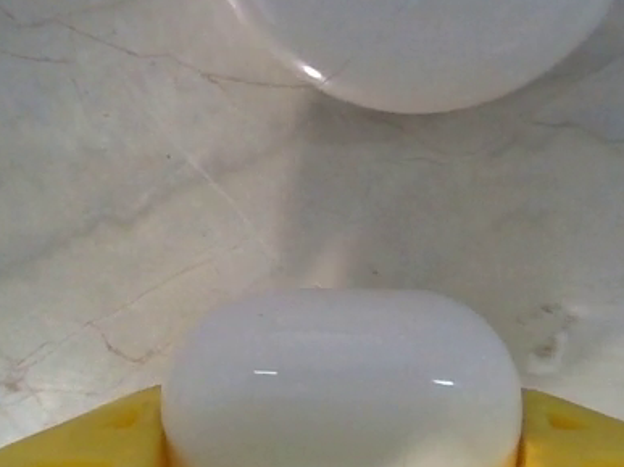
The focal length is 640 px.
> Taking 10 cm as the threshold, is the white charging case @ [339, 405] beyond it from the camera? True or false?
False.
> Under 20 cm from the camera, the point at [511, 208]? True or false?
True.
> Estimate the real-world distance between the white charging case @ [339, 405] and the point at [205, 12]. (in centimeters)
roughly 5.4 cm
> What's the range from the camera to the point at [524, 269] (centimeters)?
Estimated at 9.7 cm.
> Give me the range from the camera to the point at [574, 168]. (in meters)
That's 0.090 m.
